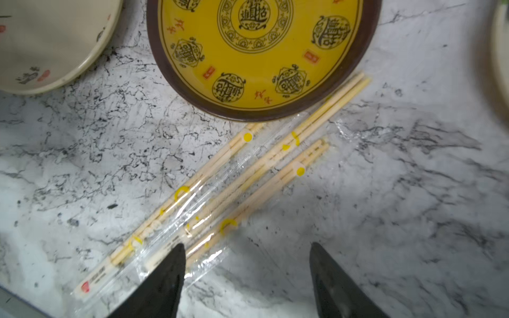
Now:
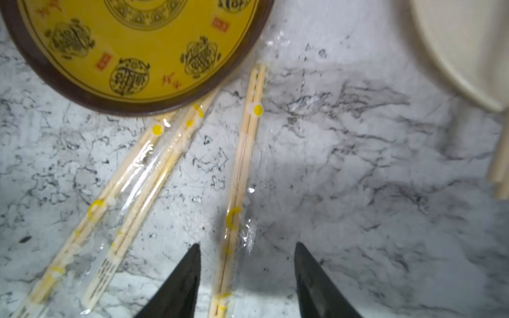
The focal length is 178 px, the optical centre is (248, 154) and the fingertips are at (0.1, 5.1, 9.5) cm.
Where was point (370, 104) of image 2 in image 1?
[440, 144]
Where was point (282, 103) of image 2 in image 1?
[356, 129]
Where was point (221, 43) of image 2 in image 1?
[310, 72]
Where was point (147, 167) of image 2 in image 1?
[231, 166]
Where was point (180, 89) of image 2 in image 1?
[270, 105]
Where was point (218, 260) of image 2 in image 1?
[276, 260]
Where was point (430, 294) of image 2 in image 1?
out of view
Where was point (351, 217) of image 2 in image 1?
[411, 246]
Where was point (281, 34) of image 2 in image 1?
[361, 71]
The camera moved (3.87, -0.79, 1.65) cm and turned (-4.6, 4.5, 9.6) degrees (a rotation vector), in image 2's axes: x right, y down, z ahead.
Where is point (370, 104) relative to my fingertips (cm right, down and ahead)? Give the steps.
In image 1: (440, 144)
Lens distortion: small
Without the rotation = (440, 144) rotated by (4.6, -4.5, -9.6) degrees = (409, 102)
Shift in x = 409 - 370 = 39 px
Pixels from centre = 409 - 248 = 161 px
Depth = (focal length × move right - pixels from centre × move ahead) / shift = (178 × 3.87 - 161 × 1.65) / 39 = (688.86 - 265.65) / 39 = 423.21 / 39 = 10.9 cm
Right of the camera ≈ 7.5 cm
Down from the camera ≈ -2.8 cm
Offset = (right, down, depth) - fingertips = (7.5, -2.8, 10.9) - (0.1, 5.1, 9.5) = (7.4, -7.9, 1.4) cm
Between the fingers? no
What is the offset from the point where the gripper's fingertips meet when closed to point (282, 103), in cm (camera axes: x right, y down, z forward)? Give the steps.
In image 1: (356, 129)
Lens distortion: small
Without the rotation = (356, 129) rotated by (4.6, -4.5, -9.6) degrees = (333, 99)
Shift in x = 333 - 282 = 51 px
Pixels from centre = 333 - 248 = 85 px
Depth = (focal length × move right - pixels from centre × move ahead) / shift = (178 × 3.87 - 85 × 1.65) / 51 = (688.86 - 140.25) / 51 = 548.61 / 51 = 10.8 cm
Right of the camera ≈ 2.1 cm
Down from the camera ≈ -2.9 cm
Offset = (right, down, depth) - fingertips = (2.1, -2.9, 10.8) - (0.1, 5.1, 9.5) = (2.0, -8.0, 1.3) cm
Between the fingers? no
